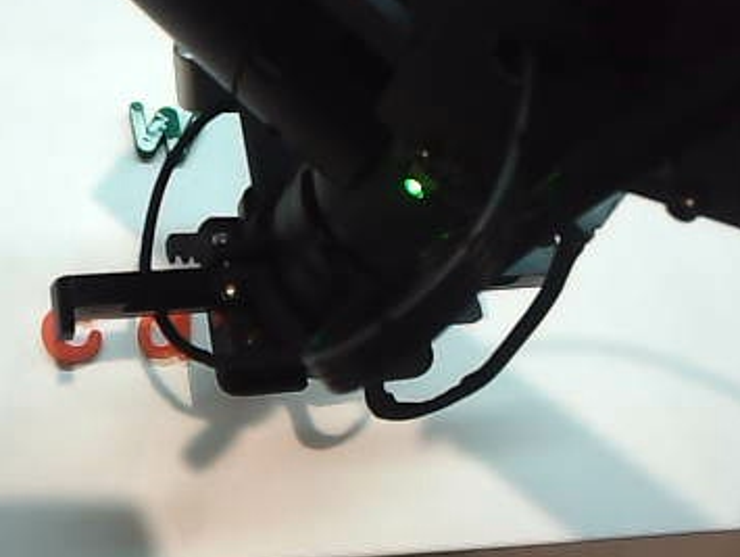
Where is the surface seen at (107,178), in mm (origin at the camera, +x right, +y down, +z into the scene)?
(-113, -43, 400)

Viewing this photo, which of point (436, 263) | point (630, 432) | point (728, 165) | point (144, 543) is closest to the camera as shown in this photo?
point (728, 165)

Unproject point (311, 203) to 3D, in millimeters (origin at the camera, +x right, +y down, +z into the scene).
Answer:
(-14, -18, 228)

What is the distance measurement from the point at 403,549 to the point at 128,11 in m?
0.267

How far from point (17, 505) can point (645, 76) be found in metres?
0.297

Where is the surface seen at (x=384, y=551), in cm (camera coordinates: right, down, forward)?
(0.6, 10.8, 37.5)

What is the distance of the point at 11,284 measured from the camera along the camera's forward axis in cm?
37.5

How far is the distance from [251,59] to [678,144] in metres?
0.089

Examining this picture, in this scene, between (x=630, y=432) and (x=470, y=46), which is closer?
(x=470, y=46)

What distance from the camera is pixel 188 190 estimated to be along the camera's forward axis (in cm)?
40.6

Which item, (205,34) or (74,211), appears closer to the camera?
(205,34)

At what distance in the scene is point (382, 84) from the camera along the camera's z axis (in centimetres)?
18.2

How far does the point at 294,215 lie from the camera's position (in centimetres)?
23.8

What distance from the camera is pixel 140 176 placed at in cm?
40.3

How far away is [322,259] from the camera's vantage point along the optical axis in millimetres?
233

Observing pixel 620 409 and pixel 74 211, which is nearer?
pixel 74 211

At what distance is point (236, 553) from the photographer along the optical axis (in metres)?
0.362

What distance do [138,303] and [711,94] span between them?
188 mm

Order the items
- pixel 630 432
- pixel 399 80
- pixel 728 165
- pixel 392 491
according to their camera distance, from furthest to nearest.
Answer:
pixel 630 432 → pixel 392 491 → pixel 399 80 → pixel 728 165

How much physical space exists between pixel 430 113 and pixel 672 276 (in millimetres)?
311

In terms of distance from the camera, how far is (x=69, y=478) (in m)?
0.357

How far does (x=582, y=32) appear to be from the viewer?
0.451ft

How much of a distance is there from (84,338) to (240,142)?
0.365 feet
